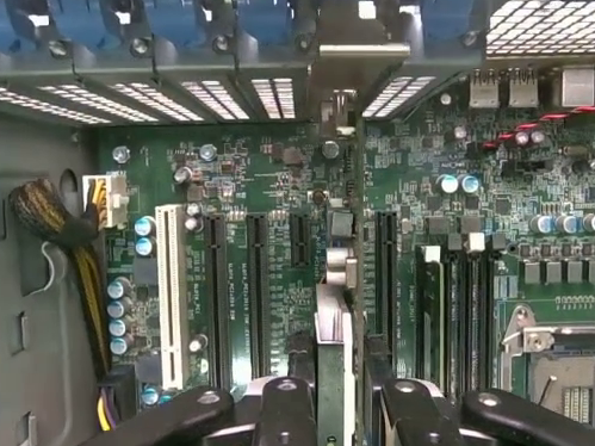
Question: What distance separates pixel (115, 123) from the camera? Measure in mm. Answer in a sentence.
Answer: The camera is separated from pixel (115, 123) by 210 millimetres.

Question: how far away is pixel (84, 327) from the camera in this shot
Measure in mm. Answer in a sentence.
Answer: The depth of pixel (84, 327) is 222 millimetres.

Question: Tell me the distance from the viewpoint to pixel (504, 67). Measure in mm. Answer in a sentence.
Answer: The z-distance from the camera to pixel (504, 67) is 196 millimetres.

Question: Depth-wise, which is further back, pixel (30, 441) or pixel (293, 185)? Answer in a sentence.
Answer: When pixel (30, 441) and pixel (293, 185) are compared by camera distance, the farther is pixel (293, 185).

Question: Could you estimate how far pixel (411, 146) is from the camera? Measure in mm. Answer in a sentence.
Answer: The picture puts pixel (411, 146) at a depth of 224 millimetres.

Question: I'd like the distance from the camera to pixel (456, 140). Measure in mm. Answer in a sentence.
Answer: The range from the camera to pixel (456, 140) is 222 millimetres.

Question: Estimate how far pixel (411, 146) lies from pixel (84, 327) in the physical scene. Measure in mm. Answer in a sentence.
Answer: The Euclidean distance from pixel (84, 327) to pixel (411, 146) measures 177 millimetres.

